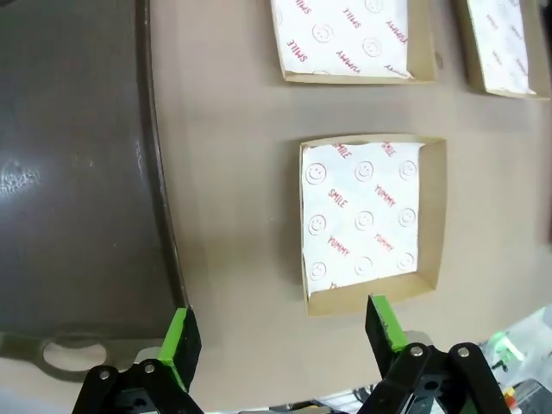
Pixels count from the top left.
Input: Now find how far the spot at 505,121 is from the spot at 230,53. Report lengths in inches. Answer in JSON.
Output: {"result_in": 11.7}
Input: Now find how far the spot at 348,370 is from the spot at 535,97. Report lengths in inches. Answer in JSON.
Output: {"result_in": 15.6}
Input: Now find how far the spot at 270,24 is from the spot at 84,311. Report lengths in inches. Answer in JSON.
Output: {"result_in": 12.0}
